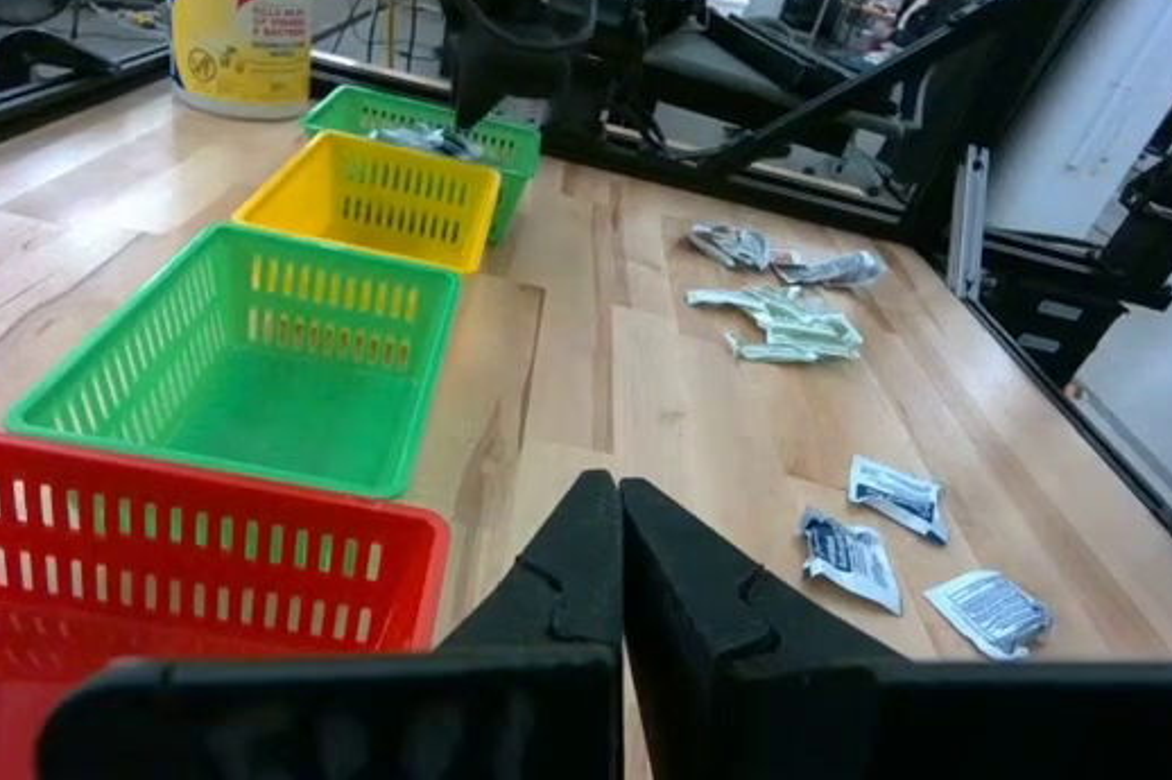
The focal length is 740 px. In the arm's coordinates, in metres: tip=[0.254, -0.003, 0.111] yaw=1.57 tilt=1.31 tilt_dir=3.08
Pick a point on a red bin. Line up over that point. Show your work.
Red bin: pixel (57, 557)
Spot straight below the gripper: below the picture
Gap right in the picture ≈ -0.142 m
Gap up in the picture ≈ 0.077 m
Picture right, in the arm's axes = (cos(yaw), sin(yaw)) = (cos(1.57), sin(1.57)) = (0.001, 1.000)
Picture up, in the arm's axes = (-sin(yaw), cos(yaw)) = (-1.000, 0.001)
Move = gap right * picture right + gap up * picture up = -0.142 * (0.001, 1.000) + 0.077 * (-1.000, 0.001) = (-0.077, -0.142) m
New position = tip + move = (0.254, -0.003) + (-0.077, -0.142) = (0.177, -0.145) m
Length of the move = sqrt((-0.077)^2 + (-0.142)^2) = 0.162 m
Lined up already (within 0.02 m)? 0.162 >= 0.02, so no
